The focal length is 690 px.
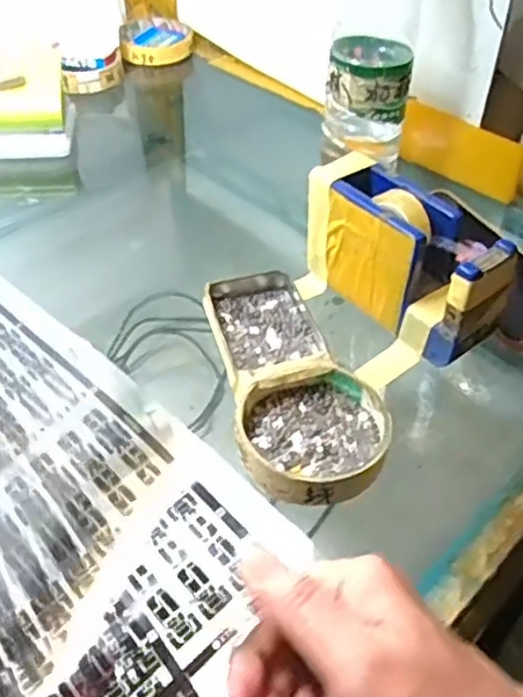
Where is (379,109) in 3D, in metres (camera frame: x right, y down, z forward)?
(0.090, -0.181, 0.507)

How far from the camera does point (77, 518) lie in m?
0.30

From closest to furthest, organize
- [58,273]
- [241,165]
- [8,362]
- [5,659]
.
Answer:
[5,659], [8,362], [58,273], [241,165]

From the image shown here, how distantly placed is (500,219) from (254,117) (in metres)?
0.44

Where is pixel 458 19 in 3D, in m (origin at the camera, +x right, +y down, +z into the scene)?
(0.156, -0.260, 0.522)

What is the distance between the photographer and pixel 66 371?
36.6 centimetres

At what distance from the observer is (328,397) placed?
407 mm

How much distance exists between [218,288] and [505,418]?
31.1cm

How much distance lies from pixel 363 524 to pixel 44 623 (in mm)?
310

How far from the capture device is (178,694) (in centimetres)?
25.0

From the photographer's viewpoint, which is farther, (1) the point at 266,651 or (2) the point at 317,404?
(2) the point at 317,404

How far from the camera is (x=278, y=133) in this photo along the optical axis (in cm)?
88.6

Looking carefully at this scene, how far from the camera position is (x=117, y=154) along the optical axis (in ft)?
2.79

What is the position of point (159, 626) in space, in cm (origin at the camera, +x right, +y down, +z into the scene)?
(-3.7, 10.2, 26.2)

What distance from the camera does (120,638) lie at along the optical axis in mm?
260

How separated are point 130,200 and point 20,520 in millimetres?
636

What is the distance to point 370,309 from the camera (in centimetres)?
45.3

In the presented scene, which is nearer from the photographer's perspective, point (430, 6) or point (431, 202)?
point (431, 202)

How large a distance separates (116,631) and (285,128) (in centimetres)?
73.9

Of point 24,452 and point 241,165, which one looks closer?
point 24,452

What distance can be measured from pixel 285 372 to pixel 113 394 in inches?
4.00

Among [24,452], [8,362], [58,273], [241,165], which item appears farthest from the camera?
[241,165]

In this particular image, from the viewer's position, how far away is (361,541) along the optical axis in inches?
20.68
